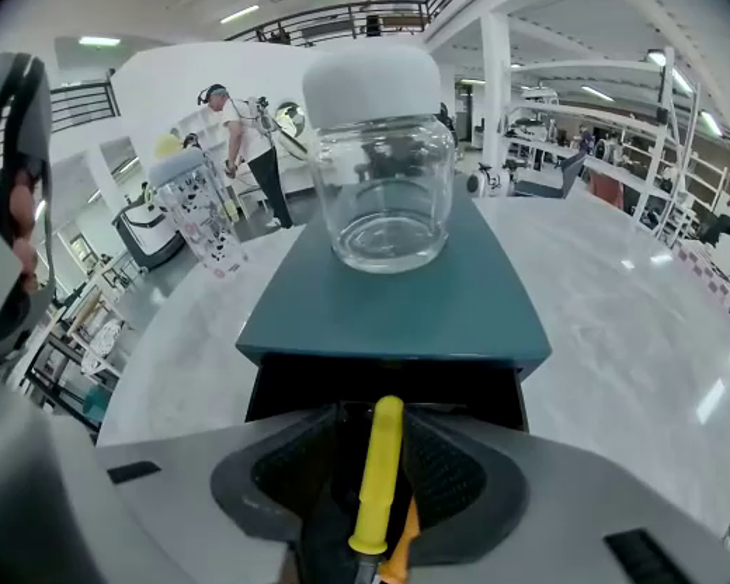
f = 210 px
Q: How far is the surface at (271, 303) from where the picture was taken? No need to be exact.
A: 0.12 m.
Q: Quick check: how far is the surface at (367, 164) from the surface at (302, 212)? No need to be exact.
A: 3.04 m.
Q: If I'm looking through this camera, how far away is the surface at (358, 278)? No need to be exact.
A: 0.12 m.
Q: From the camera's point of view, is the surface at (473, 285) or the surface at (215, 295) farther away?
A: The surface at (215, 295).
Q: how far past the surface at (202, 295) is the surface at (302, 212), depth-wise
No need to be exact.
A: 2.48 m.
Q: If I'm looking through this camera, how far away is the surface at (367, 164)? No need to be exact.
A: 0.08 m.
